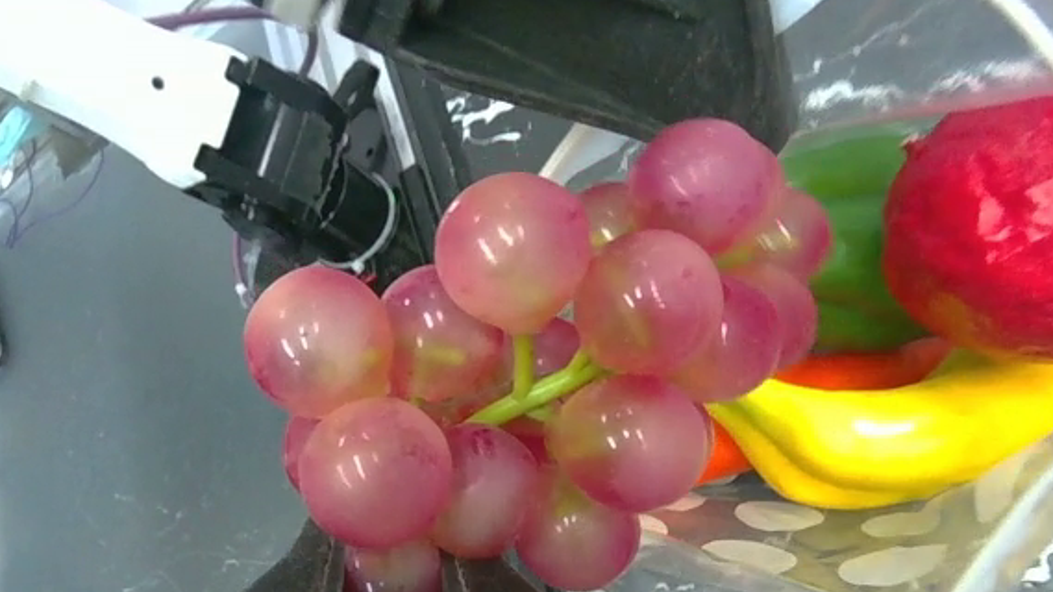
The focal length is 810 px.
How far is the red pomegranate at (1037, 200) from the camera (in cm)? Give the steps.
Physical size ≈ 6.5 cm
Opposite edges: (1037, 98), (1037, 357)
Size in the image = 357 - 98 = 259 px
Distance from the camera = focal length × physical size / size in the image = 810 × 6.5 / 259 = 20.3 cm
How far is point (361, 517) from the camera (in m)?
0.101
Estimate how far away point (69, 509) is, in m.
0.648
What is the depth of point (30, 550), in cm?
66.7
